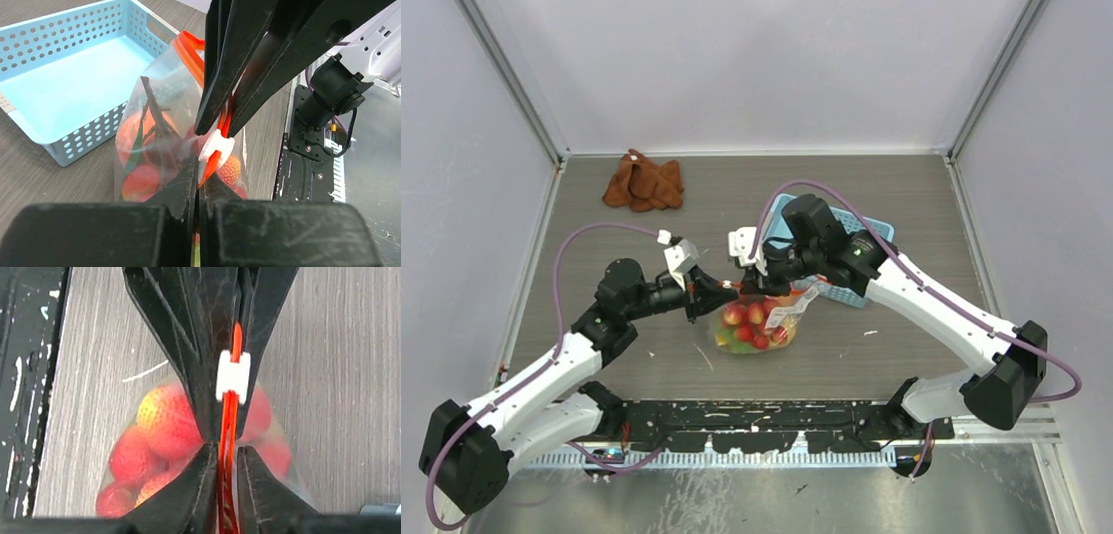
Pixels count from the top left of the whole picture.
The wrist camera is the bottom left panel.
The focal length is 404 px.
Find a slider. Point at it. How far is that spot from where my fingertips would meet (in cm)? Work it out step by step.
Where the fingertips would meet: pixel (226, 453), depth ≈ 14.9 cm
Slider: pixel (234, 375), depth ≈ 13.5 cm
Ahead = object depth − fingertip depth = 13.5 − 14.9 = -1.4 cm
Right of the fingertips ≈ 0.3 cm
Down from the fingertips ≈ -2.8 cm
Straight-line distance = √(ahead² + right² + down²) = √((-1.4)² + 0.3² + (-2.8)²) = 3.1 cm
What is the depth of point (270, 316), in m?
0.14
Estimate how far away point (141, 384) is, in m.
0.38
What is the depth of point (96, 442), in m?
0.37
